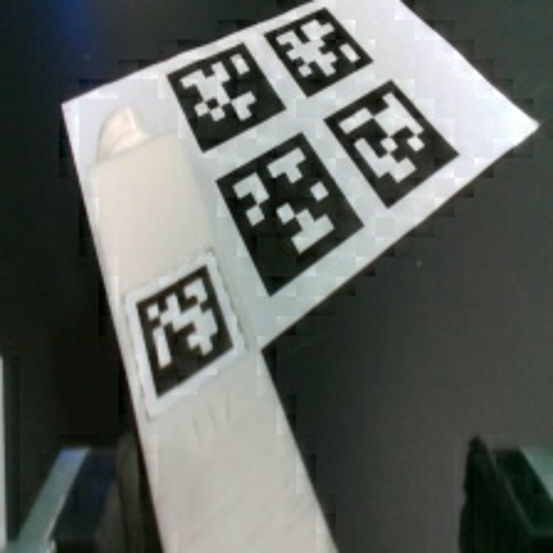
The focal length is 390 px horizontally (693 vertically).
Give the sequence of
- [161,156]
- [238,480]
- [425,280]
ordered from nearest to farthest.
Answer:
1. [238,480]
2. [161,156]
3. [425,280]

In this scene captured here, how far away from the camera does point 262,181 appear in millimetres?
180

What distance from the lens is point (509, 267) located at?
16.0 cm

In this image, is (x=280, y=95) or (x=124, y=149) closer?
(x=124, y=149)

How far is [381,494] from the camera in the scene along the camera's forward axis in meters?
0.116

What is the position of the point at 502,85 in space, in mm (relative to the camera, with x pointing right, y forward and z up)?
(128, 226, 61)

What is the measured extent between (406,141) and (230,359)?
5.26 inches

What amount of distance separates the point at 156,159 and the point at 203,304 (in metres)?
0.043

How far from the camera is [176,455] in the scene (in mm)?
87

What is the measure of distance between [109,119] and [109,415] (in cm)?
6.5

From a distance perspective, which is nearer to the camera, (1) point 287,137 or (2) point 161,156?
(2) point 161,156

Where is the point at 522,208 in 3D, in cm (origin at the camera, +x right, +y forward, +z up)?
(10.9, 17.7, 1.6)

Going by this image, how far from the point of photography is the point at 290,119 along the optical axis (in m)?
0.203

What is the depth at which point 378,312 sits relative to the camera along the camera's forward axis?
0.484ft

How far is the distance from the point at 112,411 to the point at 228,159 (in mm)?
87

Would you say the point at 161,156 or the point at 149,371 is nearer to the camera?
the point at 149,371

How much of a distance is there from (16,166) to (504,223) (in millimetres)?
221

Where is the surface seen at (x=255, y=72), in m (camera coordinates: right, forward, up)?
(-0.014, 0.222, 0.064)

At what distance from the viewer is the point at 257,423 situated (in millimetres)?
91

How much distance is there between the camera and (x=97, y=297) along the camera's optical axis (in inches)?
5.78

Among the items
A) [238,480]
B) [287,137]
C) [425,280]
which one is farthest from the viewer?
[287,137]

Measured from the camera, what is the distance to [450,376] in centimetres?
13.6

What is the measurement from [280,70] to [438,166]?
92 millimetres
